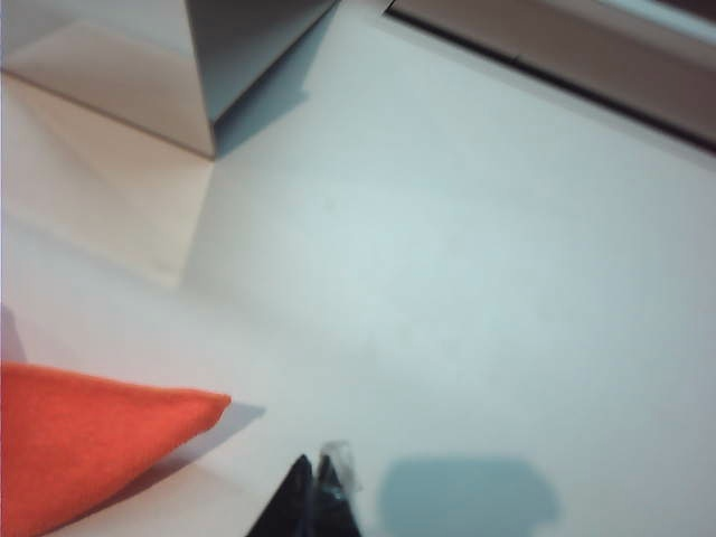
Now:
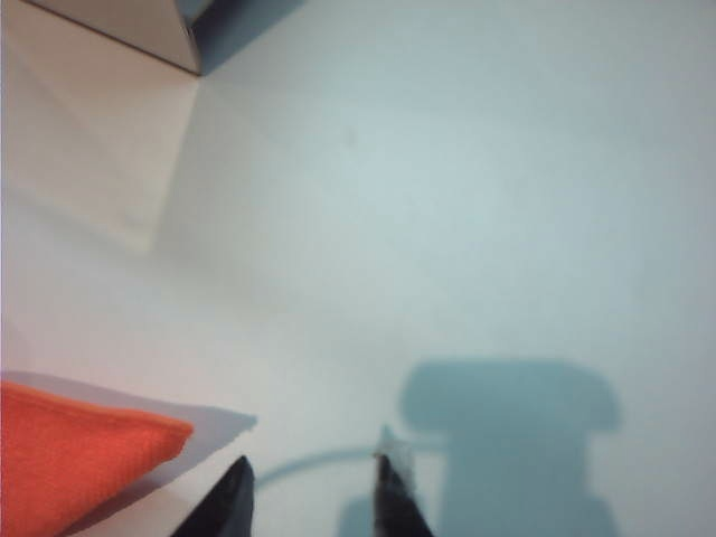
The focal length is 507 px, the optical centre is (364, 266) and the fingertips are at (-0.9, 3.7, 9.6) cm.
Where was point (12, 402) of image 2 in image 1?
[87, 388]
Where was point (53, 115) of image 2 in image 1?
[93, 186]
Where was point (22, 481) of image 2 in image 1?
[94, 448]
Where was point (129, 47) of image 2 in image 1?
[155, 137]
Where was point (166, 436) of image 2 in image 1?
[211, 406]
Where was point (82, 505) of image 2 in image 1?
[144, 462]
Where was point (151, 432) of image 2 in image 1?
[199, 404]
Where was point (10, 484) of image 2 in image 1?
[83, 452]
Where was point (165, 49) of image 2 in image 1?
[187, 139]
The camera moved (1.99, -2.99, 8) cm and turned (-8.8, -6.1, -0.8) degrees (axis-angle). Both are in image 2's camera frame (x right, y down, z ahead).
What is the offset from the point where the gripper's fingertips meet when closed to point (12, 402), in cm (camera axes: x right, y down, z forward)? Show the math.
Same point in image 1: (87, 388)
Lens distortion: small
Corrected for the turn = (87, 388) rotated by (8.8, 6.1, 0.8) degrees = (158, 301)
Parallax in x = 158 − 12 = 146 px
Pixels from centre = 158 − 364 = -206 px
Depth = (focal length × move right − pixels from centre × move ahead) ÷ parallax = (507 × 1.99 − (-206) × 8) ÷ 146 = (1008.93 − (-1648)) ÷ 146 = 2656.93 ÷ 146 = 18.2 cm
Right of the camera = (x − centre x) × depth ÷ focal length = (12 − 364) × 18.2 ÷ 507 = -12.6 cm
Down from the camera = (y − centre y) × depth ÷ focal length = (402 − 266) × 18.2 ÷ 507 = 4.9 cm
From the fingertips = (right, down, depth) − fingertips = (-12.6, 4.9, 18.2) − (-0.9, 3.7, 9.6) = (-11.7, 1.2, 8.6) cm
Between the fingers? no
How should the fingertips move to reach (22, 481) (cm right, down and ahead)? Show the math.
Same point in image 1: (94, 448)
Lens distortion: small
Corrected for the turn = (94, 448) rotated by (8.8, 6.1, 0.8) degrees = (167, 355)
Parallax in x = 167 − 22 = 145 px
Pixels from centre = 167 − 364 = -197 px
Depth = (focal length × move right − pixels from centre × move ahead) ÷ parallax = (507 × 1.99 − (-197) × 8) ÷ 145 = (1008.93 − (-1576)) ÷ 145 = 2584.93 ÷ 145 = 17.8 cm
Right of the camera = (x − centre x) × depth ÷ focal length = (22 − 364) × 17.8 ÷ 507 = -12.0 cm
Down from the camera = (y − centre y) × depth ÷ focal length = (481 − 266) × 17.8 ÷ 507 = 7.5 cm
From the fingertips = (right, down, depth) − fingertips = (-12.0, 7.5, 17.8) − (-0.9, 3.7, 9.6) = (-11.1, 3.8, 8.2) cm
Between the fingers? no
